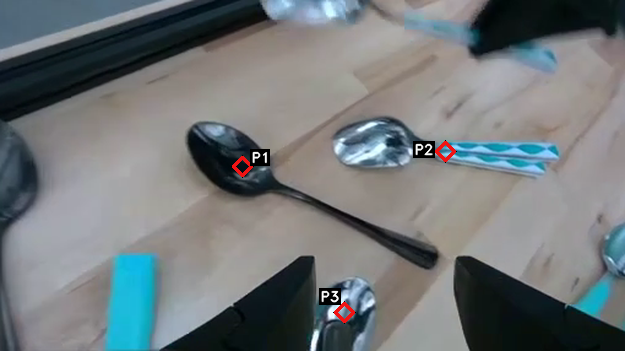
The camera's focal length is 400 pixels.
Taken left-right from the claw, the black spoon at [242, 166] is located 7 cm to the left.
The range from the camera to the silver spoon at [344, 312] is 21 cm.
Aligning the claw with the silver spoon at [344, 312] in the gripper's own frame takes 1 cm to the left and 7 cm down.
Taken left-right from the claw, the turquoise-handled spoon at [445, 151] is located 6 cm to the right.
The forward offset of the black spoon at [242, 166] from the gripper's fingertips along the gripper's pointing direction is 12 cm.
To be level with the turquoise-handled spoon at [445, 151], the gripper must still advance 20 cm.
